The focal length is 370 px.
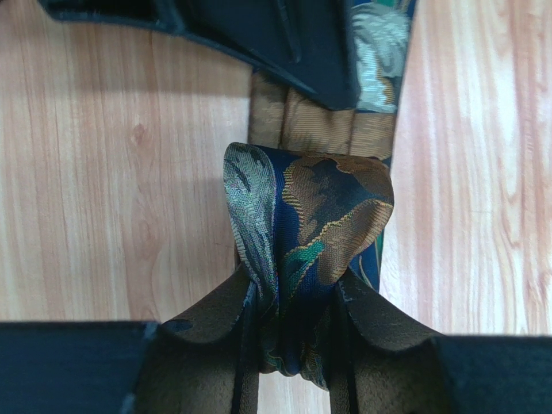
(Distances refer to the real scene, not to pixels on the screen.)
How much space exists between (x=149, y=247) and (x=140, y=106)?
0.219 feet

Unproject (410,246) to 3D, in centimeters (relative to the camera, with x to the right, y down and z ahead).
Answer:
(7.0, 2.1, 18.8)

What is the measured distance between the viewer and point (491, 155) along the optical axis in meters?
0.189

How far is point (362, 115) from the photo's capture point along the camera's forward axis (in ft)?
0.568

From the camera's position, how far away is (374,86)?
17.1 cm

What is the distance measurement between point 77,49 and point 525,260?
0.813 feet

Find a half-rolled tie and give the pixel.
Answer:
[306, 216]

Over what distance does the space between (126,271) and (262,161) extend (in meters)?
0.108

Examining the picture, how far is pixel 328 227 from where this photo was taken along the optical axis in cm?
10.5

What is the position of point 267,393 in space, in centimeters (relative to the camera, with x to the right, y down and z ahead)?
(-0.4, 9.3, 18.6)

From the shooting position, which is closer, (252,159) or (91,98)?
(252,159)

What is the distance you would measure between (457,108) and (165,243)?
0.162m

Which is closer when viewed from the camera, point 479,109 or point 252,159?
point 252,159

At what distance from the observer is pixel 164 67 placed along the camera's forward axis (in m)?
0.179

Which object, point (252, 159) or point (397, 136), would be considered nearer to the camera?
point (252, 159)

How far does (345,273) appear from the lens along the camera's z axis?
0.368 ft

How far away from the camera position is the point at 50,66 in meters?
0.177

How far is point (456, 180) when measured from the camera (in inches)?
7.41
